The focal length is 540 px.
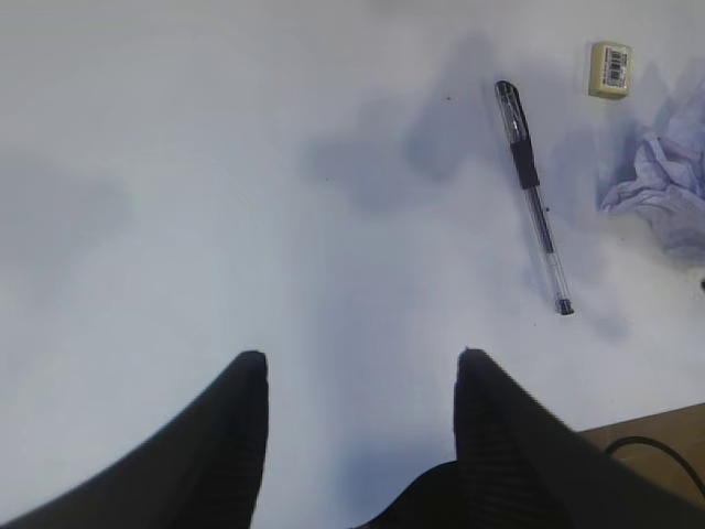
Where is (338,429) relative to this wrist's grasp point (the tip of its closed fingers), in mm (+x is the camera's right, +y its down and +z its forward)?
(-10, 75, 197)

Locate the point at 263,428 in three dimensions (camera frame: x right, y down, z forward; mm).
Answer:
(-19, 38, 114)

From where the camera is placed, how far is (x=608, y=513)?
0.208ft

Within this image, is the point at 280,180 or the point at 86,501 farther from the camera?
the point at 280,180

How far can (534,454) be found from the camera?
0.258 ft

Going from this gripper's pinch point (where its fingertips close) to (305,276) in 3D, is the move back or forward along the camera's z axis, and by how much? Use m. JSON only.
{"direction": "forward", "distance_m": 0.195}

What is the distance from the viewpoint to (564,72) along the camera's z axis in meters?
0.353

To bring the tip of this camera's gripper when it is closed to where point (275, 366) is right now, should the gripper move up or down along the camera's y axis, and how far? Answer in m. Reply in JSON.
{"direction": "down", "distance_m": 0.037}

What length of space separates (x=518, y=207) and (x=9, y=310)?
295 mm

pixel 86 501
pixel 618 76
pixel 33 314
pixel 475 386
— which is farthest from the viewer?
pixel 618 76

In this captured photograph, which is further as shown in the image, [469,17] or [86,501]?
[469,17]

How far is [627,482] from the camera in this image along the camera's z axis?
0.071 metres

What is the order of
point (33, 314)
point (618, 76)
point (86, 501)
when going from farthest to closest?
1. point (618, 76)
2. point (33, 314)
3. point (86, 501)

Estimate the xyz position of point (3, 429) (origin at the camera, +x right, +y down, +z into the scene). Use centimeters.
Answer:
(-18.0, 9.5, 28.2)

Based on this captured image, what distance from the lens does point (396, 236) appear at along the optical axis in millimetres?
328

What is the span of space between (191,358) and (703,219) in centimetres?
30.3

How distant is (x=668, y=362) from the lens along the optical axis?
0.365 meters

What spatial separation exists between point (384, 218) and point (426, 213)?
2.7 centimetres

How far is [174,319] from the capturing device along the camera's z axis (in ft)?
0.986

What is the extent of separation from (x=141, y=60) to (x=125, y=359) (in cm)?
16.4

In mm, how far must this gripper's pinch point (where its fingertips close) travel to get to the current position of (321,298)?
198

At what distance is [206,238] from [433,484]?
0.651 ft

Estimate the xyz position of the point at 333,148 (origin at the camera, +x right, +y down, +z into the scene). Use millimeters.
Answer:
(-11, -58, 321)

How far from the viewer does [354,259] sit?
0.322 meters

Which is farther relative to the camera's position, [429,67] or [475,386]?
[429,67]

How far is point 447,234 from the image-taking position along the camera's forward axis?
1.097 ft

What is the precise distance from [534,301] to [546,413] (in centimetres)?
26.8
